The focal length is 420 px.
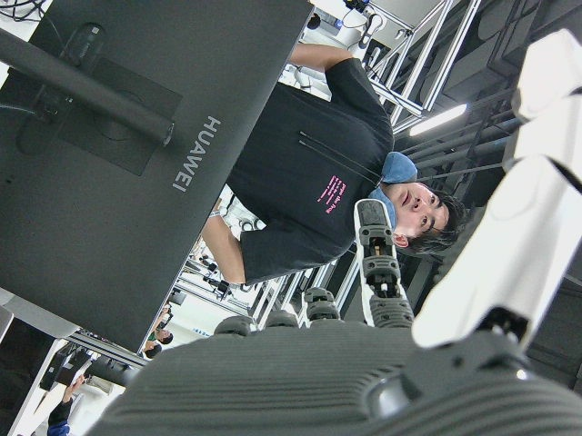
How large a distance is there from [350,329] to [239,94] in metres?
0.512

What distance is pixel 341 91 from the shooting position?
128.3cm

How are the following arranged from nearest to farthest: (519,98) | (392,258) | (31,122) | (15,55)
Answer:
(519,98) → (392,258) → (15,55) → (31,122)

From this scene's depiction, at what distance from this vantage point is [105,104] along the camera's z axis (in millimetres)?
477

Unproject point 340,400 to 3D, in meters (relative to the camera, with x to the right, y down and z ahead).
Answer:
(0.009, 0.033, 0.077)

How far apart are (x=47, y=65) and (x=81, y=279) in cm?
25.7

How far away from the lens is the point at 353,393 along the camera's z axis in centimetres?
7.8

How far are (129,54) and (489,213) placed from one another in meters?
0.583

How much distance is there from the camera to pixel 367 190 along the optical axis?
1220mm

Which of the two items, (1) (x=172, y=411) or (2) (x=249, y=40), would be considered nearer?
(1) (x=172, y=411)

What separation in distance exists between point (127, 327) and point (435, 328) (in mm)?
528

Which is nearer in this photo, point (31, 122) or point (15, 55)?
point (15, 55)

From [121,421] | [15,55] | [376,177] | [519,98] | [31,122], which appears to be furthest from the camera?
[376,177]

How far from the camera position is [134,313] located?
53.9cm

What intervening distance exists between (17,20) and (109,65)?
0.226 metres

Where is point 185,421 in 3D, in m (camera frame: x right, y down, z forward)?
(-0.018, 0.035, 0.073)

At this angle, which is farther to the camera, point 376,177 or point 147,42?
point 376,177

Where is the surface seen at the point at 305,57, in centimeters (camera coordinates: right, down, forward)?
(4.0, -50.5, 130.2)

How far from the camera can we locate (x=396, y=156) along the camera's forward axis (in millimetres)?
1231

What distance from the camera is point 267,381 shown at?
0.271ft

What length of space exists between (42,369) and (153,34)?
194.3 cm

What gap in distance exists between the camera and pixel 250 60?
0.575 meters

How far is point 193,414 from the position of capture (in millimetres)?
74
